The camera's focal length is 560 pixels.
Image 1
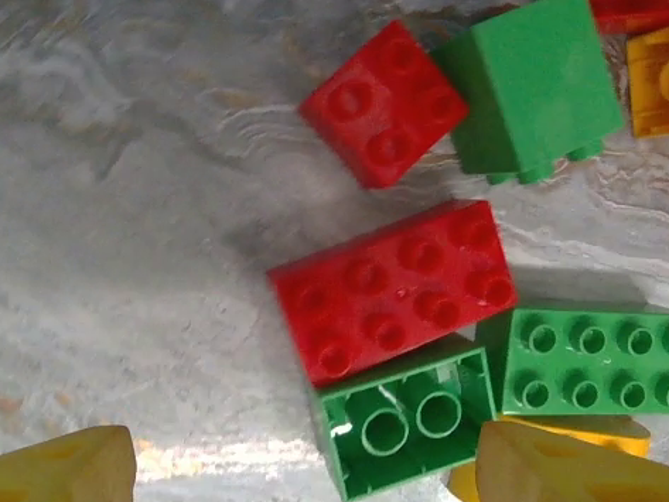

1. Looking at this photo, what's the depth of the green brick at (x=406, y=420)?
About 0.161 m
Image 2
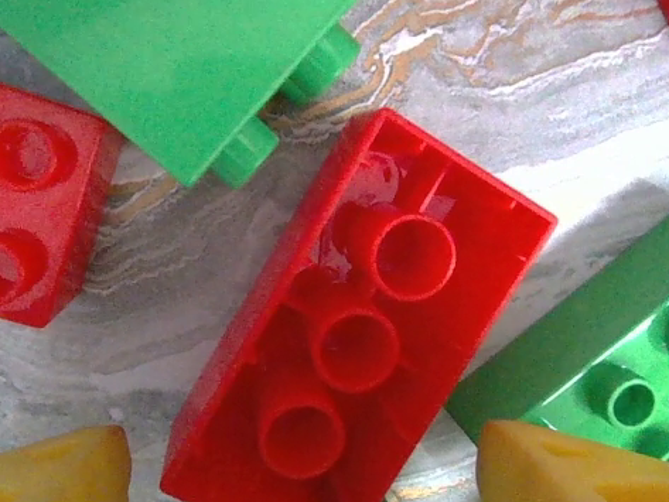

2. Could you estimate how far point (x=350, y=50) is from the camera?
About 0.069 m
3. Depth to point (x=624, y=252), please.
About 0.113 m
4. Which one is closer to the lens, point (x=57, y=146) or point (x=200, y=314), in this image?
Point (x=57, y=146)
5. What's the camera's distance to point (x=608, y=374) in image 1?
About 0.171 m
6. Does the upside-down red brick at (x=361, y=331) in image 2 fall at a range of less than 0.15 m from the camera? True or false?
True
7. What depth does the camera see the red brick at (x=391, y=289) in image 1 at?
About 0.149 m
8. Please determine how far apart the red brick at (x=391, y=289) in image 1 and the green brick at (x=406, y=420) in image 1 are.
About 0.041 m
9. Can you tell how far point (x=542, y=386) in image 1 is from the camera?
About 0.163 m
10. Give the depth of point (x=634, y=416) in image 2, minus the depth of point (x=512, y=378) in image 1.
-0.067 m
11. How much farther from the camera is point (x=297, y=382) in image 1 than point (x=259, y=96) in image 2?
0.102 m
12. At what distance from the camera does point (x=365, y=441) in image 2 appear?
About 0.093 m
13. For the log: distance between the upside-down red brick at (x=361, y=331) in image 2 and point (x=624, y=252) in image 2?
About 0.059 m
